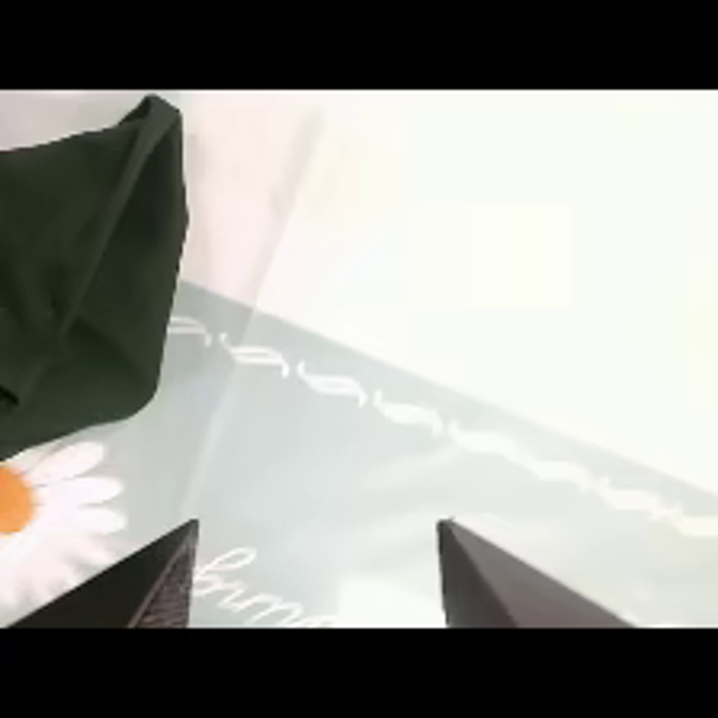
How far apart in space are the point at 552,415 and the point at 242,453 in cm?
13.7

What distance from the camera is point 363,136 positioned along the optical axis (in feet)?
0.907

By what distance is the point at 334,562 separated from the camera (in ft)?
1.148

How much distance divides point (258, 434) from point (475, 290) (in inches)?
4.40

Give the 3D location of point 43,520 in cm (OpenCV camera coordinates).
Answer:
(-12.8, 5.8, 35.0)

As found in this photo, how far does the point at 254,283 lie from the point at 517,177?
4.34 inches

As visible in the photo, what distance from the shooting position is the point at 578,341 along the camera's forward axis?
0.305m

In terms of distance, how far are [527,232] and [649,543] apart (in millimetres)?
157

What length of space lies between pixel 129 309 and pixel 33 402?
57 millimetres

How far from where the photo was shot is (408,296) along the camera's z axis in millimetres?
300

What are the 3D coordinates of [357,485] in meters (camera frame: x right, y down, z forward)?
(0.021, 0.039, 0.333)

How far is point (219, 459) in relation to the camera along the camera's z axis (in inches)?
13.04

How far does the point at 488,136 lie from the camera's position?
0.904 feet

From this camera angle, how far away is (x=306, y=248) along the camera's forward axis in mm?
294

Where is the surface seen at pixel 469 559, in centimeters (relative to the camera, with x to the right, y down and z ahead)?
(3.6, 3.7, 16.8)

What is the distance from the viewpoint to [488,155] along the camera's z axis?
0.278 m

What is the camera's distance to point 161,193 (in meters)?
0.279

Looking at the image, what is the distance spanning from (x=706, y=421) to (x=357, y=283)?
0.162 meters
